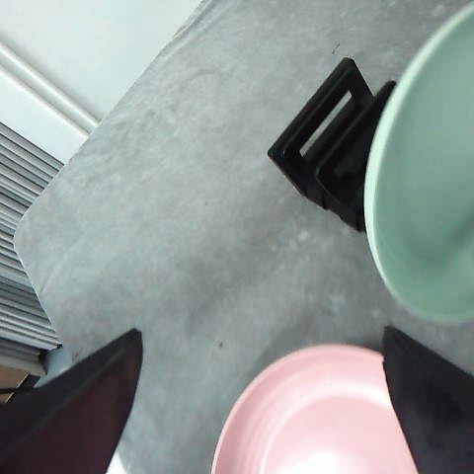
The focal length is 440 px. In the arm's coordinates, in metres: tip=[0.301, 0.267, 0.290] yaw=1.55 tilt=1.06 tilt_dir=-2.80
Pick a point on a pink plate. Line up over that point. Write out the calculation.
Pink plate: pixel (315, 415)
Where the gripper would land: (458, 459)
Offset right in the picture ≈ -0.100 m
Offset up in the picture ≈ 0.037 m
Picture right, in the arm's axes = (cos(yaw), sin(yaw)) = (cos(1.55), sin(1.55)) = (0.021, 1.000)
Picture up, in the arm's axes = (-sin(yaw), cos(yaw)) = (-1.000, 0.021)
Move = offset right · picture right + offset up · picture up = -0.100 · (0.021, 1.000) + 0.037 · (-1.000, 0.021) = (-0.039, -0.099) m
New position = tip + move = (0.301, 0.267) + (-0.039, -0.099) = (0.262, 0.168) m
Length of the move = √((-0.039)² + (-0.099)²) = 0.106 m
Already lined up (within 0.02 m)? 0.106 ≥ 0.02, so no
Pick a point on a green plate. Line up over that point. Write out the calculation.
Green plate: pixel (466, 157)
Where the gripper would land: (458, 459)
Offset right in the picture ≈ 0.063 m
Offset up in the picture ≈ 0.155 m
Picture right, in the arm's axes = (cos(yaw), sin(yaw)) = (cos(1.55), sin(1.55)) = (0.021, 1.000)
Picture up, in the arm's axes = (-sin(yaw), cos(yaw)) = (-1.000, 0.021)
Move = offset right · picture right + offset up · picture up = 0.063 · (0.021, 1.000) + 0.155 · (-1.000, 0.021) = (-0.154, 0.066) m
New position = tip + move = (0.301, 0.267) + (-0.154, 0.066) = (0.147, 0.333) m
Length of the move = √((-0.154)² + 0.066²) = 0.168 m
Already lined up (within 0.02 m)? 0.168 ≥ 0.02, so no
